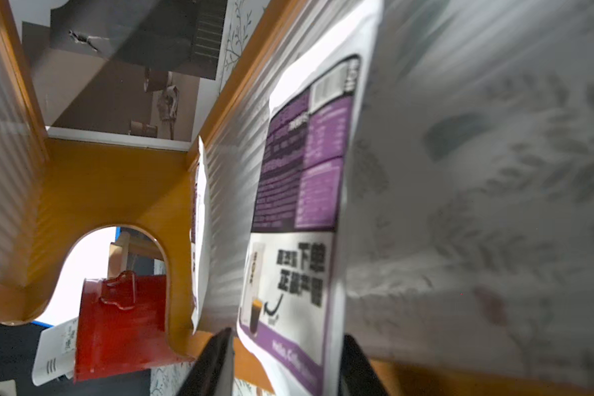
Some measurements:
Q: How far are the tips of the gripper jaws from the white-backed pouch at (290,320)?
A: 1.5 cm
